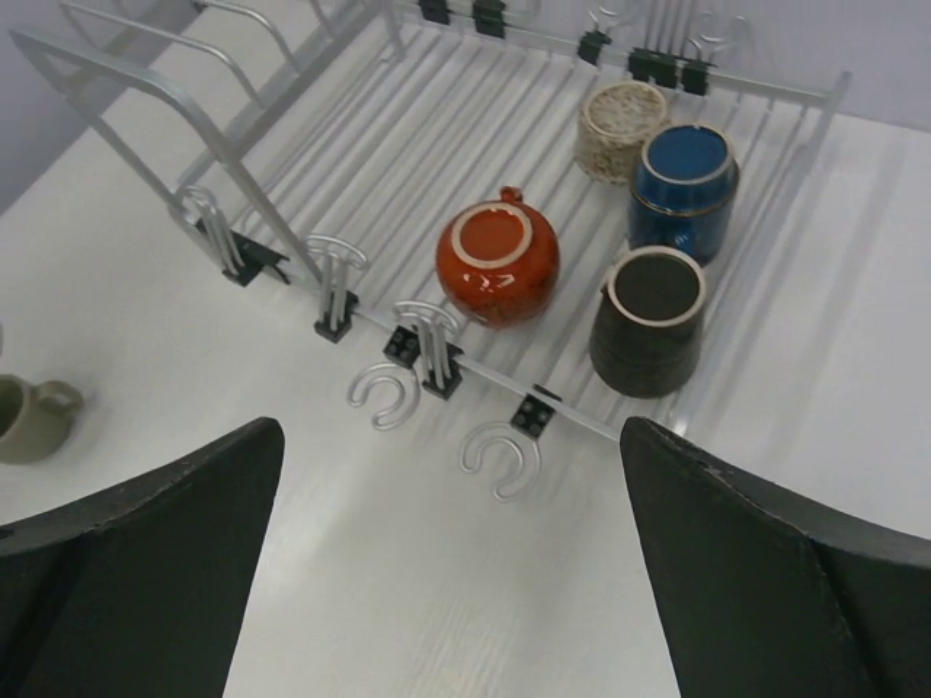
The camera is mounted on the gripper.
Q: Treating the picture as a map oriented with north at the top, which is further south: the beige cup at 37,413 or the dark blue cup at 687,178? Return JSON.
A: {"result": "the beige cup"}
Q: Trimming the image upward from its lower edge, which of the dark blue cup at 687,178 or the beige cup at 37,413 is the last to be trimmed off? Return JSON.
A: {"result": "the dark blue cup"}
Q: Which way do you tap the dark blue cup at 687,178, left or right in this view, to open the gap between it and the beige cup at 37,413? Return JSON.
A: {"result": "right"}
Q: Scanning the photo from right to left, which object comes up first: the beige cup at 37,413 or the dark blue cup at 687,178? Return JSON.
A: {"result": "the dark blue cup"}
